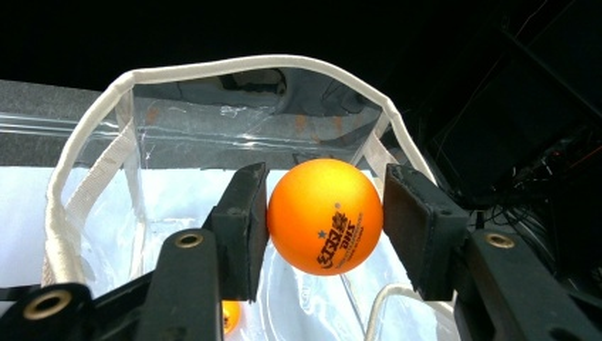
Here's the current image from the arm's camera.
Would the orange ball located at (325, 216) go between two walls 1.5 cm apart? Write 1 for yes and 0 for no. 0
